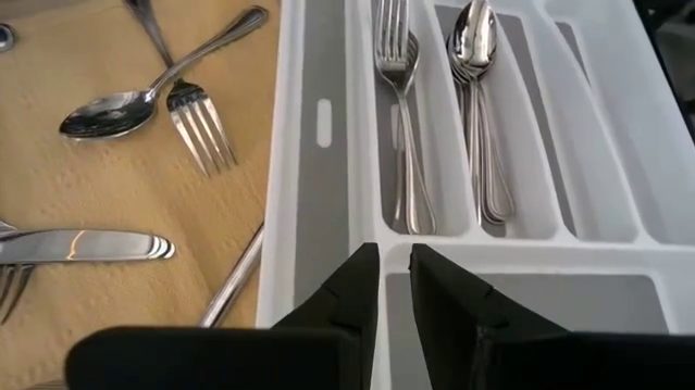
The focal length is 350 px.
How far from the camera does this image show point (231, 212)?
23.5cm

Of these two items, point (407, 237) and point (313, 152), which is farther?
point (313, 152)

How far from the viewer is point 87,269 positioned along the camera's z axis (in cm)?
20.8

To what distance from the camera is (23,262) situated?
0.669ft

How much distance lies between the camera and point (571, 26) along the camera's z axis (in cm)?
35.2

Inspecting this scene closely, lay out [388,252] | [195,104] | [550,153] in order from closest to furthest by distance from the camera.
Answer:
[388,252], [195,104], [550,153]

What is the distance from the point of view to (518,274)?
245 millimetres

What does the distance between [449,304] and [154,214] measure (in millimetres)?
213

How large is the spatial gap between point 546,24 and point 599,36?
0.179ft

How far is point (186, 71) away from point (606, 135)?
0.319 meters

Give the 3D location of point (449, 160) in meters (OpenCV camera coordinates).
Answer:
(0.071, -0.024, 0.244)

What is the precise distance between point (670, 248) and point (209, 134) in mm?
316

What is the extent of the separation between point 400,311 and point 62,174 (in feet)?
0.773

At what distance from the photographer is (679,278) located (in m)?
0.249

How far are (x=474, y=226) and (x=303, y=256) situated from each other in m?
0.108

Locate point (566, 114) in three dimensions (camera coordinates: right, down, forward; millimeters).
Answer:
(184, -68, 293)

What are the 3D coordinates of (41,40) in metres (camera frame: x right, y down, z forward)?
(-0.225, -0.114, 0.261)

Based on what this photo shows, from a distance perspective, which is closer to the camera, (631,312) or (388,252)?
(388,252)

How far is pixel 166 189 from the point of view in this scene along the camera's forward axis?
0.234m

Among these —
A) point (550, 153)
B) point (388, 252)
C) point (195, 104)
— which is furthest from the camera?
point (550, 153)

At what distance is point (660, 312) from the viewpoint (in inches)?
9.91

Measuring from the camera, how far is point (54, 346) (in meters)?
0.192

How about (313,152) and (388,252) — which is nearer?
(388,252)
